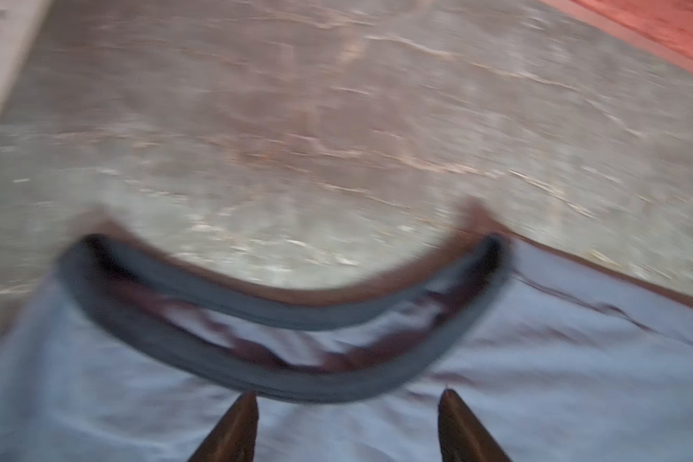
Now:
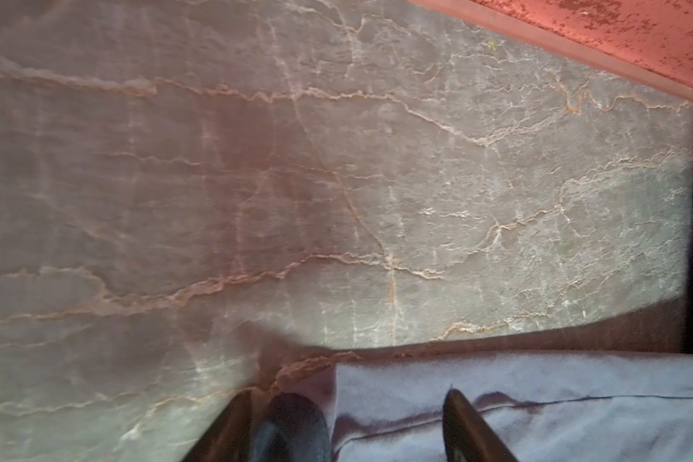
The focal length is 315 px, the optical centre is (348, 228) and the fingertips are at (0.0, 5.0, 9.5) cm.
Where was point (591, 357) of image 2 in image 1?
out of view
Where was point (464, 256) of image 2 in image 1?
[610, 208]
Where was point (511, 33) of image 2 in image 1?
[676, 64]
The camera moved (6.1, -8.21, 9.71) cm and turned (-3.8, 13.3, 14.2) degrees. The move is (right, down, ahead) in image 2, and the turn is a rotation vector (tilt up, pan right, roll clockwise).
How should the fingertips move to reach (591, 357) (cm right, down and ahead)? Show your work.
Match in image 1: out of view, so can't triangulate
Depth by eye ≈ 17.7 cm
Right of the camera ≈ 13.7 cm
Down from the camera ≈ 6.8 cm
From the fingertips = (right, down, depth) − fingertips = (13.7, 6.8, 17.7) − (0.0, 5.0, 9.5) = (13.7, 1.8, 8.2) cm
Between the fingers? no
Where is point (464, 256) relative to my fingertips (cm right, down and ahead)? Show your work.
Match in image 1: (610, 208)
Lens distortion: small
Corrected for the turn = (610, 208) rotated by (3.8, -13.3, -14.2) degrees = (494, 144)
Disparity in y = 144 − 256 = -112 px
Pixels from centre = 144 − 228 = -84 px
Depth = (focal length × move down − pixels from centre × move ahead) / disparity = (315 × (-8.21) − (-84) × 9.71) / (-112) = (-2586.15 − (-815.64)) / (-112) = -1770.51 / (-112) = 15.8 cm
Right of the camera = (x − centre x) × depth / focal length = (464 − 348) × 15.8 / 315 = 5.8 cm
Down from the camera = (y − centre y) × depth / focal length = (256 − 228) × 15.8 / 315 = 1.4 cm
From the fingertips = (right, down, depth) − fingertips = (5.8, 1.4, 15.8) − (0.0, 5.0, 9.5) = (5.8, -3.6, 6.3) cm
Between the fingers? no
